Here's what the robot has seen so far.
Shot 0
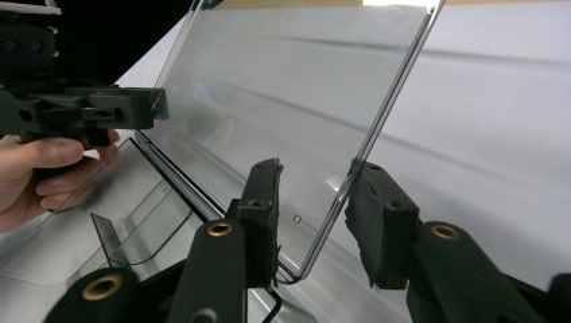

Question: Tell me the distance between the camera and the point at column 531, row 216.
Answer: 0.114 metres.

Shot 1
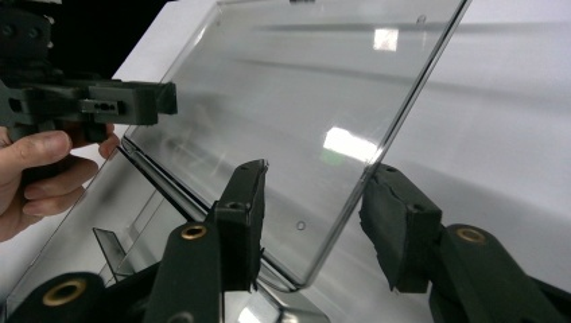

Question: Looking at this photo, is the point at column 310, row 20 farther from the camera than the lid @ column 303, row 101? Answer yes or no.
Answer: Yes.

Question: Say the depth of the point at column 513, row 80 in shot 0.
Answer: 0.151 metres.

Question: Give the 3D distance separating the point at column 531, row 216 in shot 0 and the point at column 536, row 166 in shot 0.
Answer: 0.024 metres.

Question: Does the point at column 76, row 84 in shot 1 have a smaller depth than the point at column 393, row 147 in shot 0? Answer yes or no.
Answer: No.

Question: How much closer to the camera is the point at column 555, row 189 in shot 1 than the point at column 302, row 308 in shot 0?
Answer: 0.033 metres.

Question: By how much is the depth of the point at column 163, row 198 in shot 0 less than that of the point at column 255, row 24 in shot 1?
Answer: 0.049 metres.

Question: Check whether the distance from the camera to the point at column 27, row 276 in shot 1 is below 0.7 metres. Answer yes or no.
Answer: Yes.

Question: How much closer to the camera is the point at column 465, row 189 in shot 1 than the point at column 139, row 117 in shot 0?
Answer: 0.087 metres.

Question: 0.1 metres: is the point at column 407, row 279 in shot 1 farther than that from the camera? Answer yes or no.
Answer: No.

